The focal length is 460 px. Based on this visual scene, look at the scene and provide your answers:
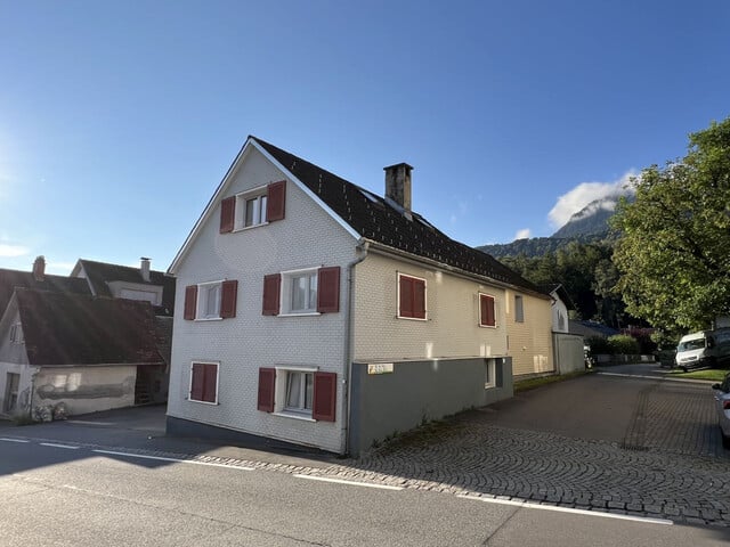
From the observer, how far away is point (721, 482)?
771 centimetres

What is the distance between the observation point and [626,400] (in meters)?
16.8

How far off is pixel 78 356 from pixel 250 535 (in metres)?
23.9

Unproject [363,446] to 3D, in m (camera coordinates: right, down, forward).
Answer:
(-0.04, 4.07, 10.78)

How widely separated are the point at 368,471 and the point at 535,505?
3.62 m

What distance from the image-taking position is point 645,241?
24.6 meters

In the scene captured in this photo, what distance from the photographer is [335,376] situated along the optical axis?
11.2 metres

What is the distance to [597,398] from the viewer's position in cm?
1756

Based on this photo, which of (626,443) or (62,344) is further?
(62,344)

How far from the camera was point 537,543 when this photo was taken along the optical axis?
215 inches

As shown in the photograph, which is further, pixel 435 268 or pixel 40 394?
pixel 40 394

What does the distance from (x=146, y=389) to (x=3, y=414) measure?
7.05 m

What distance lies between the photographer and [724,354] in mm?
28156

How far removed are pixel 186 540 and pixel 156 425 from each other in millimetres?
15732

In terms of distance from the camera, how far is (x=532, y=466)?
910 centimetres

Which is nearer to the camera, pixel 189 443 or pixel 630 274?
pixel 189 443

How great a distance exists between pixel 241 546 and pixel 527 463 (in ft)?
20.6

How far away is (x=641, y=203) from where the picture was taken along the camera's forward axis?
82.1 feet

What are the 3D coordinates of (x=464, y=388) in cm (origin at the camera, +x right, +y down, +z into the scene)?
(340, 390, 1555)

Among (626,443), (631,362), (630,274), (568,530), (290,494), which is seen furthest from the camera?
(631,362)

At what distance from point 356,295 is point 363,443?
3.54 metres

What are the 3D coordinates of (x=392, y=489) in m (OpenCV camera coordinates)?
(0.49, 3.77, 7.98)

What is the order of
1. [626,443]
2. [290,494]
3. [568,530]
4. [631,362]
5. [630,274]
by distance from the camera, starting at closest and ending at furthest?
[568,530]
[290,494]
[626,443]
[630,274]
[631,362]
